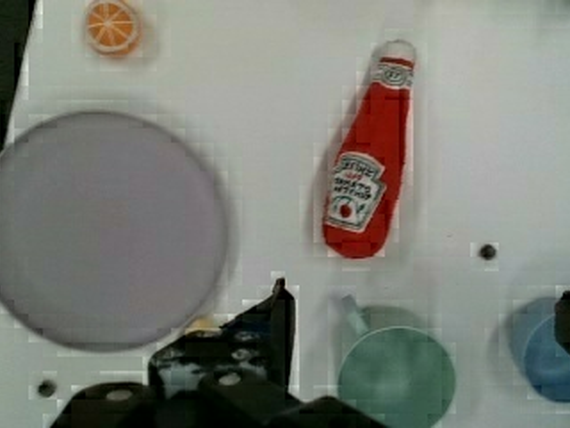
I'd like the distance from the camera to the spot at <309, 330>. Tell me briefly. Estimated at 50.6 cm.
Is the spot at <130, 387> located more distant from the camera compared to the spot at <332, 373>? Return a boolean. False
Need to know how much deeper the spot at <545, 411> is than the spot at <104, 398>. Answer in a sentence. The spot at <545, 411> is farther by 39.8 cm.
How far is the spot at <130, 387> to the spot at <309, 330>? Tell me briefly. Straight line: 41.7 cm.
